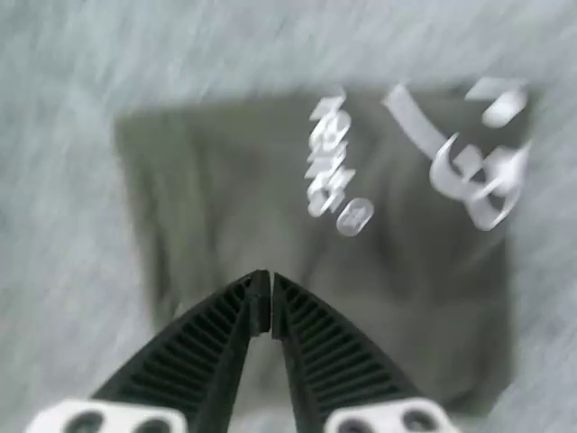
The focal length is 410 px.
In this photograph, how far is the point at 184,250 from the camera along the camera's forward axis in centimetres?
18.6

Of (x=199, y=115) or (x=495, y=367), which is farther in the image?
(x=495, y=367)

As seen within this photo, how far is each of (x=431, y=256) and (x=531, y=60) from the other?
0.096 m

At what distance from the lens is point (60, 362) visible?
19.8 cm

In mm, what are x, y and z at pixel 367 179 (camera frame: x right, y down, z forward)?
(32, -17, 185)

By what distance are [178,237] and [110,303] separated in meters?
0.046

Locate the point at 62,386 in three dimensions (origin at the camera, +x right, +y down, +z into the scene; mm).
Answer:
(-116, 84, 201)

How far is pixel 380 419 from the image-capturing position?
0.073 m

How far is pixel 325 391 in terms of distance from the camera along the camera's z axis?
0.275ft

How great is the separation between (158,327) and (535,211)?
189 mm

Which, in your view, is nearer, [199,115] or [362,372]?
[362,372]

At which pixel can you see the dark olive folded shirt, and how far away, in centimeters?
[235, 199], 18.2 centimeters

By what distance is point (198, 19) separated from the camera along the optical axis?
6.40 inches

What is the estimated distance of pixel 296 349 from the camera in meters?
0.096

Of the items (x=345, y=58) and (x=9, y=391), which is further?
(x=9, y=391)

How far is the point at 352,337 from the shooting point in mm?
100

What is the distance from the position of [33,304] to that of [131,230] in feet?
0.196

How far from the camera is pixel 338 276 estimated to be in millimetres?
196
